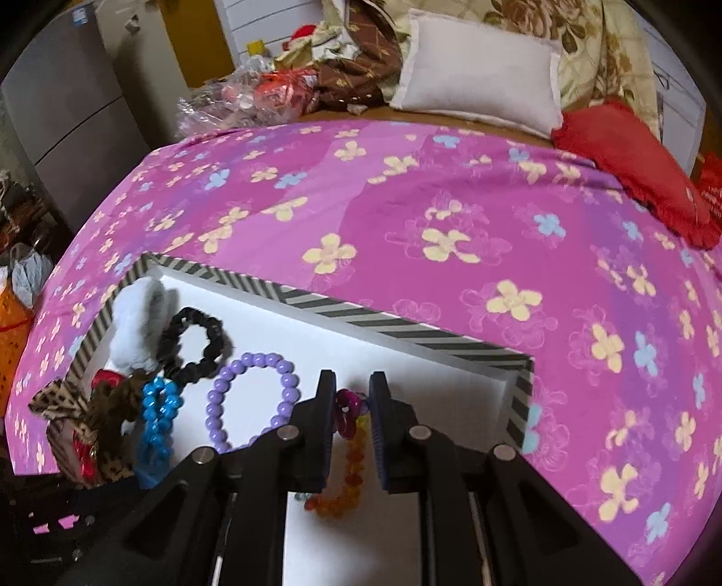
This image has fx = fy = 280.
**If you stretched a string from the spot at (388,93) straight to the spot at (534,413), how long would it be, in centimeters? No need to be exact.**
70 cm

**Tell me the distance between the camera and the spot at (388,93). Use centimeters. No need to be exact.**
51 cm

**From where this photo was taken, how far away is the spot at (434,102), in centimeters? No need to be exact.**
46 cm

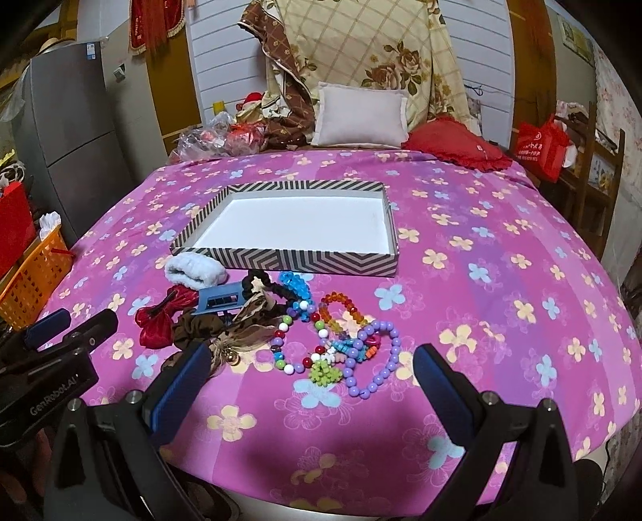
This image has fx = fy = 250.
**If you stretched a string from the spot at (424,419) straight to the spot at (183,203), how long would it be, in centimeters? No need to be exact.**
65 cm

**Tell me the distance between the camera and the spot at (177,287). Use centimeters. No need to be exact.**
30 cm

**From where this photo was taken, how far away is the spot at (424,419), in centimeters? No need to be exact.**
17 cm

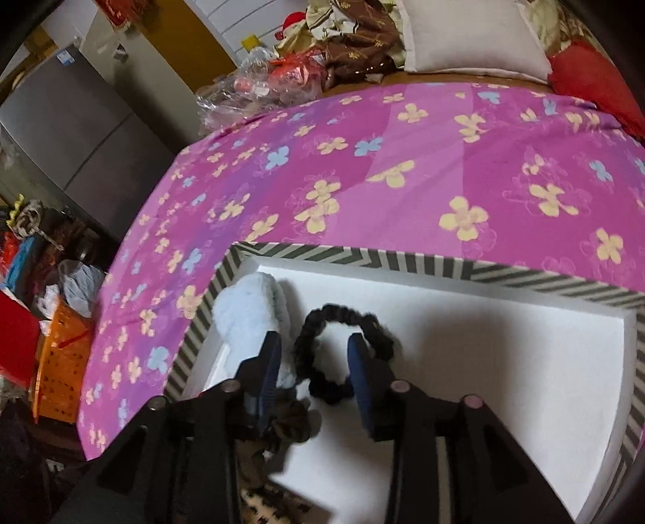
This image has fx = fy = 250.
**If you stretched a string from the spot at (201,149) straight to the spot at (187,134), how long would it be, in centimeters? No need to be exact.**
103 cm

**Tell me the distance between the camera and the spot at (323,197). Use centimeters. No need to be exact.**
24 cm

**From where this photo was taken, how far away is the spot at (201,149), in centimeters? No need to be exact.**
55 cm

